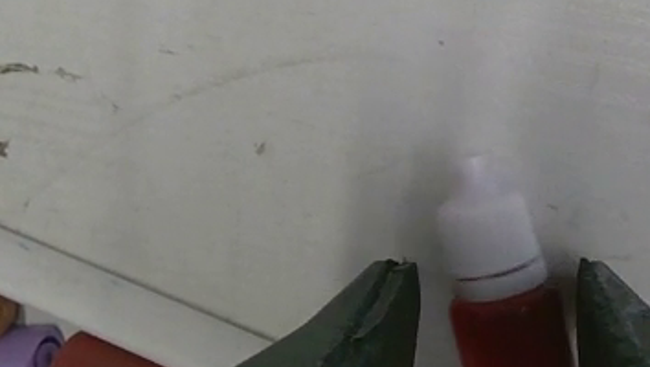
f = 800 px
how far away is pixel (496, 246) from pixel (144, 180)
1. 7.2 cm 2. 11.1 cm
1
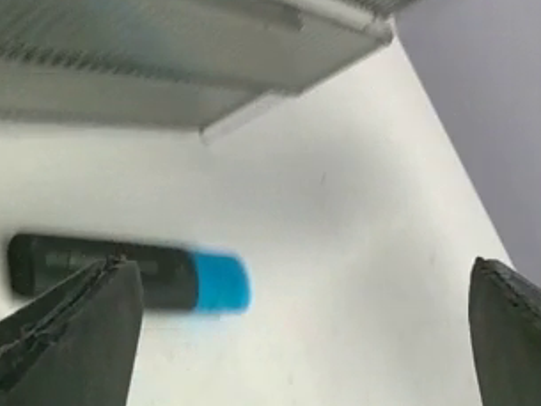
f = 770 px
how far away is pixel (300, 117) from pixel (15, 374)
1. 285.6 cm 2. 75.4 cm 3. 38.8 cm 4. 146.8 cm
3
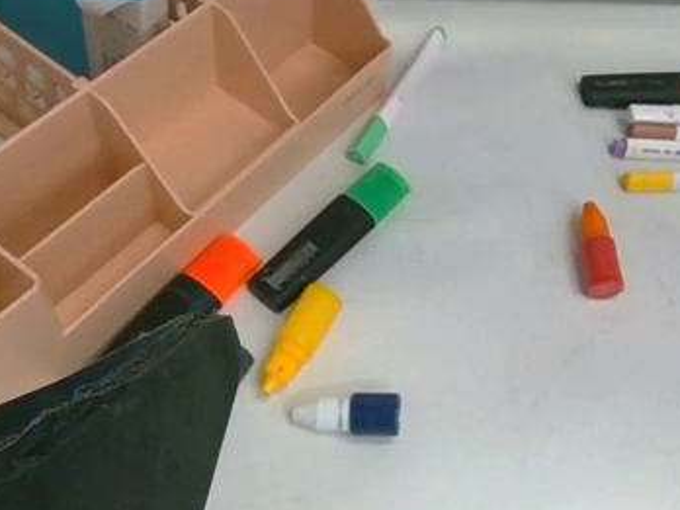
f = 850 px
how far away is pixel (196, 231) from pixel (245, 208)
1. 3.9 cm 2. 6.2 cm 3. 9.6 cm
1
